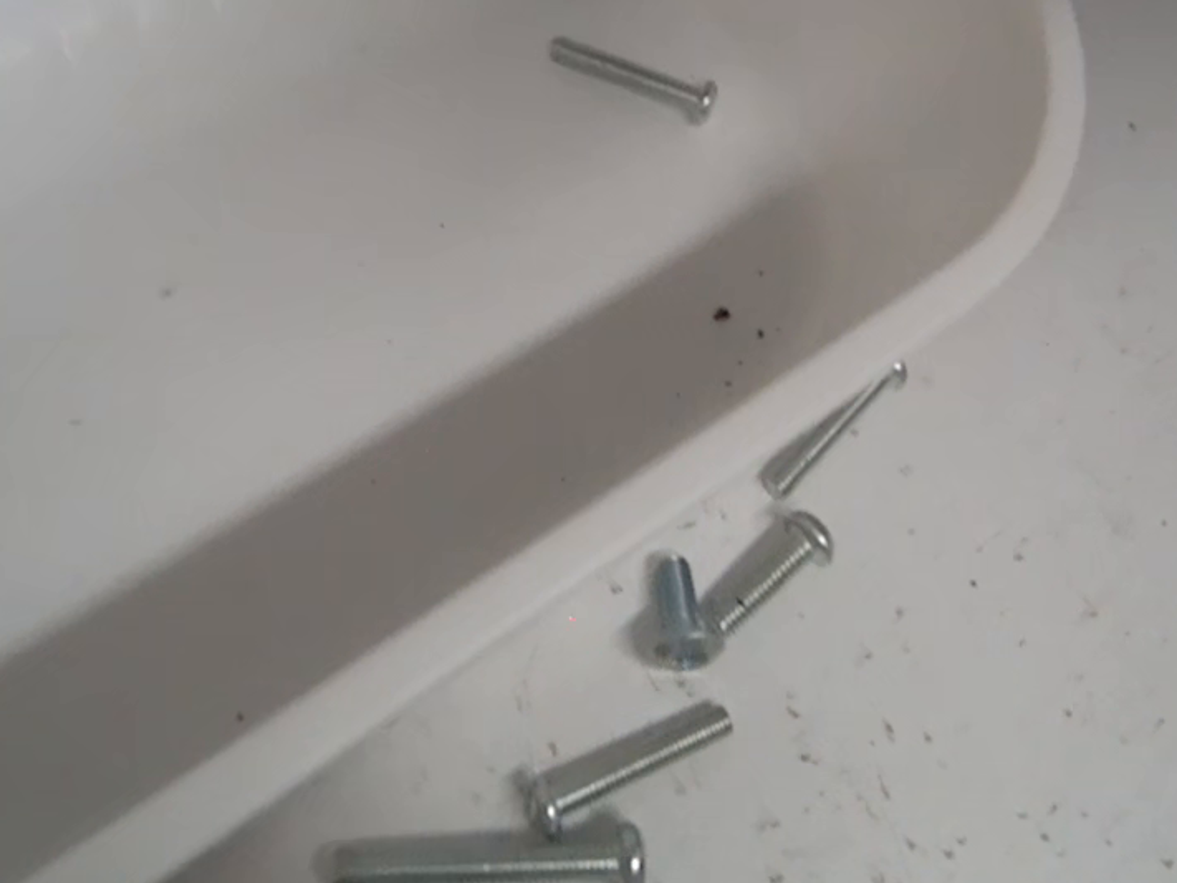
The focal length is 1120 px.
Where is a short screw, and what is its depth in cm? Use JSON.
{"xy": [793, 549], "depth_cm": 18.3}
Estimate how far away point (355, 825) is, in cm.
16.1
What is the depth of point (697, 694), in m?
0.176
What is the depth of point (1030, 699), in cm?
18.3
